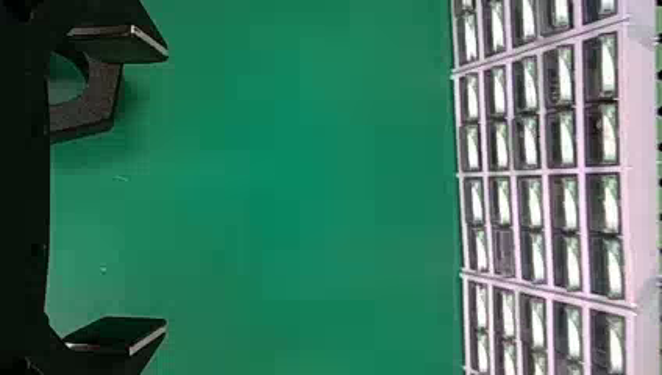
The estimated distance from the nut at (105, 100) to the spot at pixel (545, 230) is 513 millimetres.
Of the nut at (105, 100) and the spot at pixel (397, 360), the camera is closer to the nut at (105, 100).
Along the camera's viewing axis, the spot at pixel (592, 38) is 394 millimetres out.
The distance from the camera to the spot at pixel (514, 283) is 489 millimetres.
